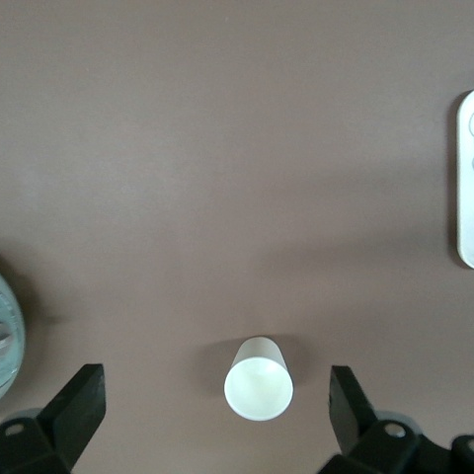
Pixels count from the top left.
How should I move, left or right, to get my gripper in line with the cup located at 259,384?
right
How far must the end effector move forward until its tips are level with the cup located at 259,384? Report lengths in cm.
Around 25.8cm to go.
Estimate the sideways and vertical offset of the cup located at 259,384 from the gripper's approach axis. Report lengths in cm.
It's 3.0cm to the right and 12.3cm down.
